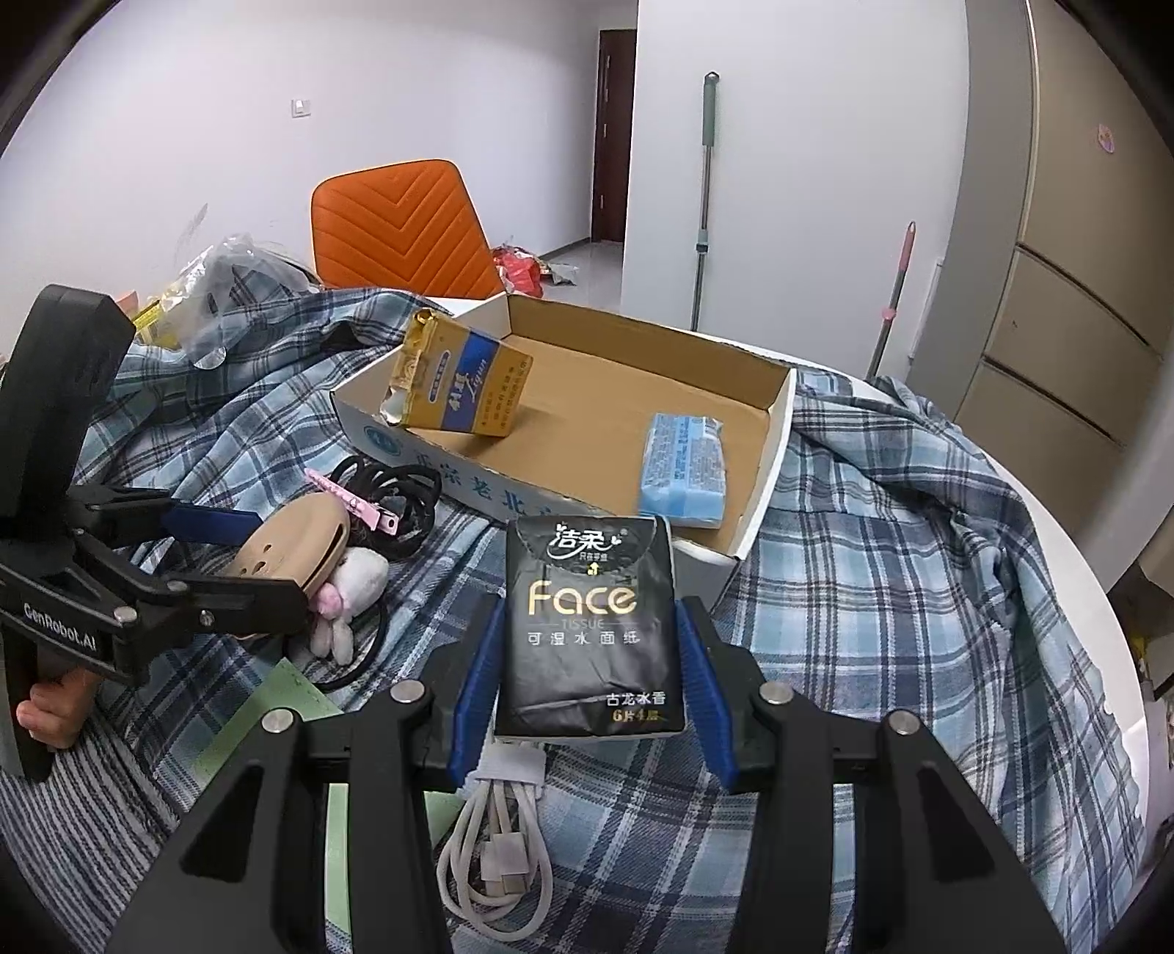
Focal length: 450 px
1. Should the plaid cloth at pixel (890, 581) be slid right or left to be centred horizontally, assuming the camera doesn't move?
Left.
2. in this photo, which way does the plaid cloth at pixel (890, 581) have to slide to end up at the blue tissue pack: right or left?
Left.
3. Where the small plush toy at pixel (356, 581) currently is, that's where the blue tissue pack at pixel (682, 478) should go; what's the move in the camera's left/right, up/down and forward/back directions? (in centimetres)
13.7 centimeters to the left, then 4.2 centimeters down, then 5.4 centimeters back.
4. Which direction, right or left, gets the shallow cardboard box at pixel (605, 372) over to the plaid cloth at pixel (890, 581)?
Right.
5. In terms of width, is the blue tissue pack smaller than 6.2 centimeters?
Yes.
